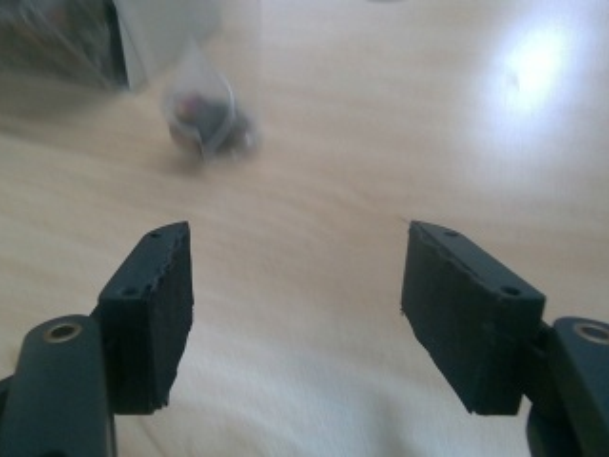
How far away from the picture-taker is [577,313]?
0.499 feet

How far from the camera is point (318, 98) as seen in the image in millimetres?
262

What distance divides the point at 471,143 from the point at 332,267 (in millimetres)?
110

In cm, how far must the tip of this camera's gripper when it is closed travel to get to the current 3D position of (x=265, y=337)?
4.7

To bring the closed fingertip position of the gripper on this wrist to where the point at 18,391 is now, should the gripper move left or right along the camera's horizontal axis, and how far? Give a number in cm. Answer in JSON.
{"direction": "left", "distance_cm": 3.5}

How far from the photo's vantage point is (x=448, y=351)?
8.7 centimetres

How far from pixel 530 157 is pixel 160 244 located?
0.192 metres

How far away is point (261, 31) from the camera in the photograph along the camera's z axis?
1.126 feet

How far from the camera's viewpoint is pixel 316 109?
25.2cm

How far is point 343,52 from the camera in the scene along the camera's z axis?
1.006ft

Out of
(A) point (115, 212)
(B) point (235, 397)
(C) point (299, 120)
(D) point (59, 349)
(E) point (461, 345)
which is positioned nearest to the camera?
(D) point (59, 349)

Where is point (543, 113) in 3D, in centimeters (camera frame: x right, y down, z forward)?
(13.0, -6.3, 23.9)

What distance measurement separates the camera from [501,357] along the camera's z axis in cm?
7.4

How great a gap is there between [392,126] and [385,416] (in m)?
0.158

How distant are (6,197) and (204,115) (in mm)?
119

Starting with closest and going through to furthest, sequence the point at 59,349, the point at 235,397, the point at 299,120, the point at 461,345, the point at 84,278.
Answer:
1. the point at 59,349
2. the point at 461,345
3. the point at 235,397
4. the point at 84,278
5. the point at 299,120

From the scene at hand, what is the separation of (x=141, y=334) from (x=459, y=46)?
30.9 cm

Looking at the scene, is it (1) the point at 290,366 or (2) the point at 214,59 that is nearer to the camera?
(1) the point at 290,366

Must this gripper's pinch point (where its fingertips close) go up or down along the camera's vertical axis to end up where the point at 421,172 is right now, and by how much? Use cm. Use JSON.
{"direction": "up", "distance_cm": 3.6}

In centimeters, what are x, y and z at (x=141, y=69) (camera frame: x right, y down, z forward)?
(-11.4, -11.1, 27.9)

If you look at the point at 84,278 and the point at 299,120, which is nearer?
the point at 84,278

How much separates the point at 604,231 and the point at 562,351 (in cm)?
14.0

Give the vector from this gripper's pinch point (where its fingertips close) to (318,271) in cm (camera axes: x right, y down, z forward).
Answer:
(0.8, 0.9, 5.4)

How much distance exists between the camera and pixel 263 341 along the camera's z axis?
0.478 ft

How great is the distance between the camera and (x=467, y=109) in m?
0.246

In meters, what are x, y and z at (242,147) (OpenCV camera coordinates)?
(-0.035, -0.045, 0.227)

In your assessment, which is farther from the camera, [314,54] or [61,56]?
[314,54]
